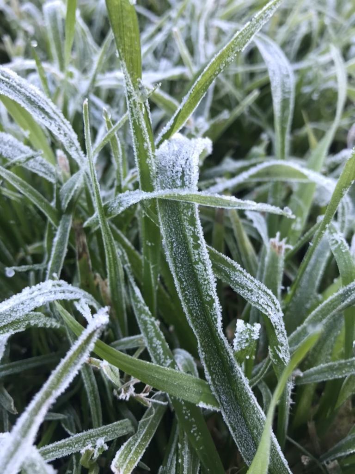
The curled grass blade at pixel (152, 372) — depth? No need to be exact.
5 inches
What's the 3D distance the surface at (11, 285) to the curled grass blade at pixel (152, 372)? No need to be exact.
2 inches
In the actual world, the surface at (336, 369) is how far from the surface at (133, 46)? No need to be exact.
3 inches
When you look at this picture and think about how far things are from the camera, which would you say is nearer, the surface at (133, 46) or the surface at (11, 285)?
the surface at (133, 46)
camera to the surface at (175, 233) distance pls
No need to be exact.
5 inches
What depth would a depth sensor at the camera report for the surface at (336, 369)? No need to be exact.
5 inches
